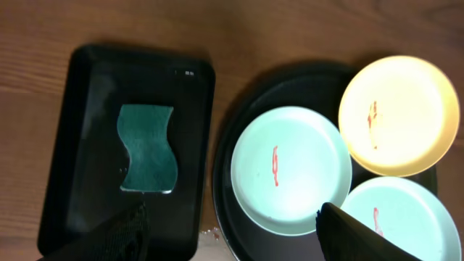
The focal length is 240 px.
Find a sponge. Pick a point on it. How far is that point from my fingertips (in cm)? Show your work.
Where the fingertips would meet: pixel (231, 214), depth ≈ 9.5 cm
Sponge: pixel (142, 119), depth ≈ 31.2 cm
Ahead = object depth - fingertip depth = 31.2 - 9.5 = 21.7 cm
Right of the fingertips ≈ -12.1 cm
Down from the fingertips ≈ -4.9 cm
Total distance = √(ahead² + right² + down²) = √(21.7² + (-12.1)² + (-4.9)²) = 25.3 cm
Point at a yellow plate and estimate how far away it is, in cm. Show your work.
Position in the image: (399, 114)
Edges: (373, 63), (426, 168)
Size in the image = √((426 - 373)² + (168 - 63)²) = 118 px
Actual size ≈ 18.4 cm
Depth = focal length × actual size / size in the image = 240 × 18.4 / 118 = 37.4 cm
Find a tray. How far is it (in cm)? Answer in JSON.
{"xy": [117, 76], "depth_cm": 34.3}
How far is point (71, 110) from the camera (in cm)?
30.6
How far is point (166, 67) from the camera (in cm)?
35.1
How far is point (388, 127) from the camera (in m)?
0.379
